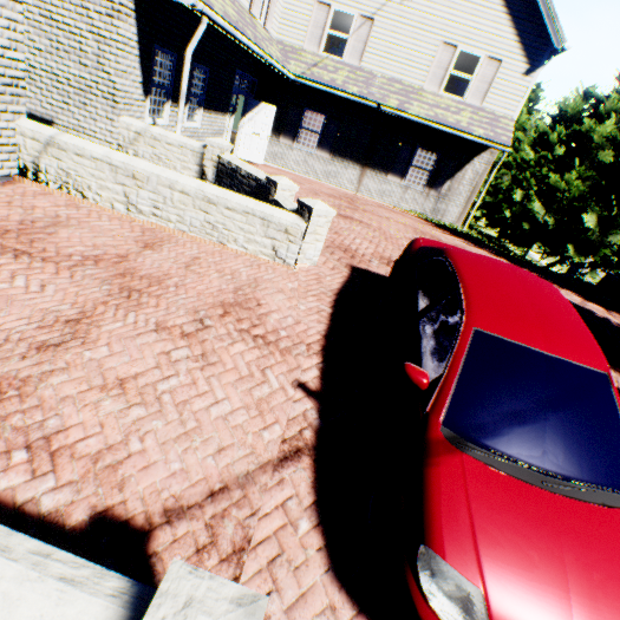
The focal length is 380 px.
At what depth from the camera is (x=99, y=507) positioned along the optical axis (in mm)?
2605

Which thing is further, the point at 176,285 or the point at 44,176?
the point at 44,176

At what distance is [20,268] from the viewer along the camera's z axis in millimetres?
4256

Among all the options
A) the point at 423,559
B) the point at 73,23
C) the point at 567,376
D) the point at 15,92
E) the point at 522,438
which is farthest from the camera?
the point at 73,23

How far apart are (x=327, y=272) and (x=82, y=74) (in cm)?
670

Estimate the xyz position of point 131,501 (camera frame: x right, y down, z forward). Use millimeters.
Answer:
(-1340, 1435, 2714)

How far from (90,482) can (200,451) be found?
0.85 meters

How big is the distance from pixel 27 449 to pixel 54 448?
17 cm

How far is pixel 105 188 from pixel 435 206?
14391mm

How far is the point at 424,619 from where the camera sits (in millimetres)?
2264

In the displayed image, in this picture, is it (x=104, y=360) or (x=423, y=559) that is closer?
(x=423, y=559)

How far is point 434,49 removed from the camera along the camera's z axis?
14964mm

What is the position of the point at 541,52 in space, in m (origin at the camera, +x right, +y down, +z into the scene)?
(8.36, -9.33, 14.55)

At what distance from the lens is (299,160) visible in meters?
17.2

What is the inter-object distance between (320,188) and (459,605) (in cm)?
1488

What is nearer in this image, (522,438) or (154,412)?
(522,438)

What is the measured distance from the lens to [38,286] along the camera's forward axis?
13.4 feet

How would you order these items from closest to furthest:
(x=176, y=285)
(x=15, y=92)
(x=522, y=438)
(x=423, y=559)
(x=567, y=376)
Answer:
(x=423, y=559) < (x=522, y=438) < (x=567, y=376) < (x=176, y=285) < (x=15, y=92)

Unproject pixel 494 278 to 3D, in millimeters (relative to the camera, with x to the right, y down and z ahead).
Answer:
(1901, -324, 4045)

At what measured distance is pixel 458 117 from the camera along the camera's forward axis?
1503cm

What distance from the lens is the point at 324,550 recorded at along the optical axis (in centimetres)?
296

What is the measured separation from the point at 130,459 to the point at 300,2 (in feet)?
58.3

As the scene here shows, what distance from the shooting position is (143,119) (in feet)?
29.0
